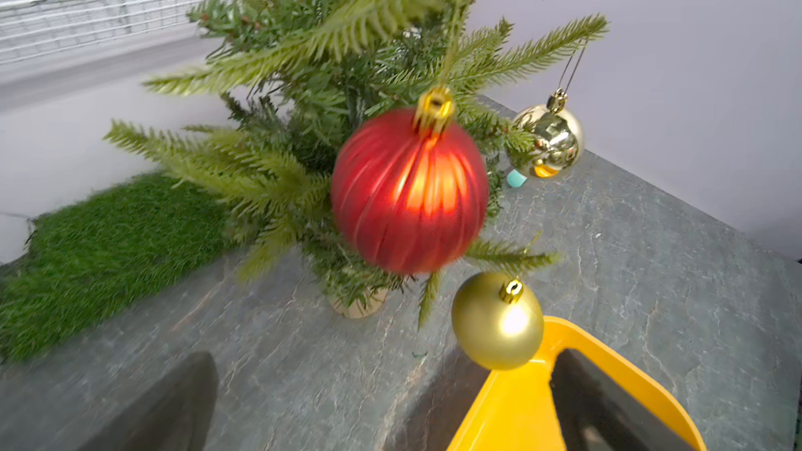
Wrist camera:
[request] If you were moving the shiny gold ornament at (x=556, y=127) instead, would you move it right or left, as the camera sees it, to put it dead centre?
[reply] Left.
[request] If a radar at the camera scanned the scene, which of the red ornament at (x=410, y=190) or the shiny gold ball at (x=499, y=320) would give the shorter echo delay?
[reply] The red ornament.
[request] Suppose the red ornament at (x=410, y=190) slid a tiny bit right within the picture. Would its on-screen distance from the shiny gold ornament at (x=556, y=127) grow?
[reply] No.
